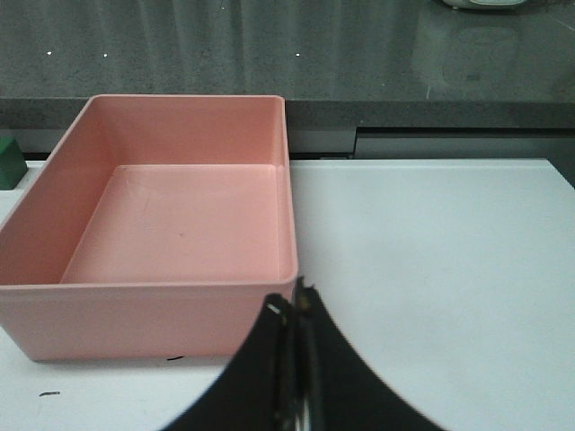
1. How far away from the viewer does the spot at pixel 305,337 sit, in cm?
~9.0 cm.
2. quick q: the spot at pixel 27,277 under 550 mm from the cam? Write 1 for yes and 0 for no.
1
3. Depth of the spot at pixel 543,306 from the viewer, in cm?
~43.6 cm.
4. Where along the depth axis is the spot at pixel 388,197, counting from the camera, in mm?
~569 mm.
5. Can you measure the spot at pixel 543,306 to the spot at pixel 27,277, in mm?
~480 mm.
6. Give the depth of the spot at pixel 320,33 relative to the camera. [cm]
~78.1 cm.
